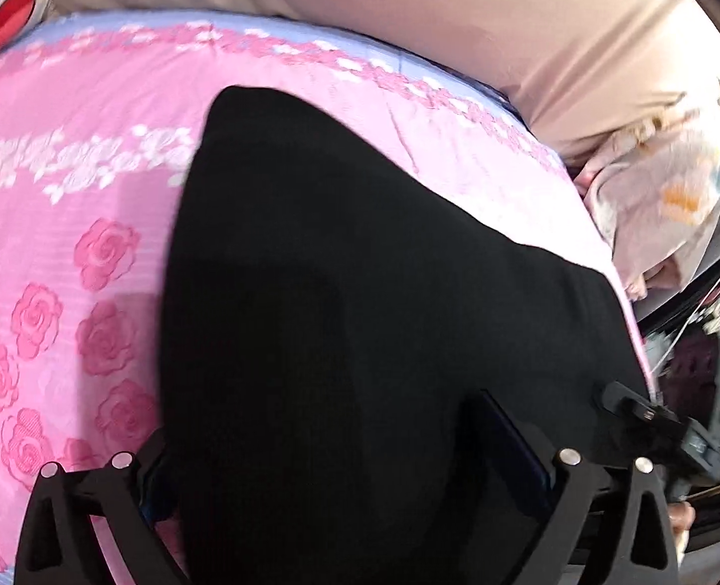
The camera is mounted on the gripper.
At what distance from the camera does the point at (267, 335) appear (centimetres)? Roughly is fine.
10
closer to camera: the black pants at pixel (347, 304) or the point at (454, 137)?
black pants at pixel (347, 304)
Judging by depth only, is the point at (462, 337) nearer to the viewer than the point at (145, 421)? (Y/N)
N
